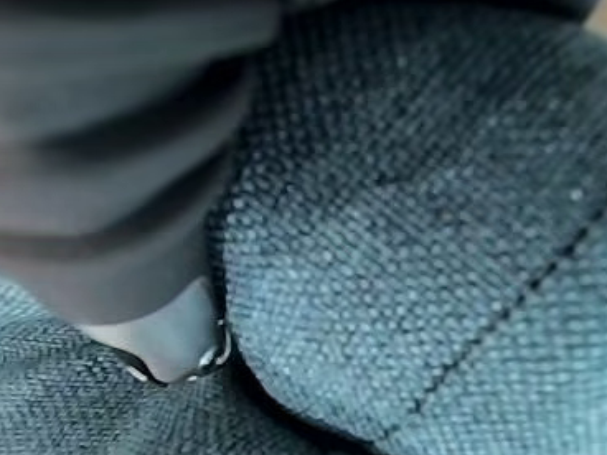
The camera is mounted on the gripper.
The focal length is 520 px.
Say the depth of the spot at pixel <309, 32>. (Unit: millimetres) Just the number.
71
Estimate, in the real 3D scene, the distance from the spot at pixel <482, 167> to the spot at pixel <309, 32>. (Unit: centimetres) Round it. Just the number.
3
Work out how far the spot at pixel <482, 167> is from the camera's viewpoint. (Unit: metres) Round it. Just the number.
0.07
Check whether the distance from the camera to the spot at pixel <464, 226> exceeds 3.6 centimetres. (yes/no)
Yes.
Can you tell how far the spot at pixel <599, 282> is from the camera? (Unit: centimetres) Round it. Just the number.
7
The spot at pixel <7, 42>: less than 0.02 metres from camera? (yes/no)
No.
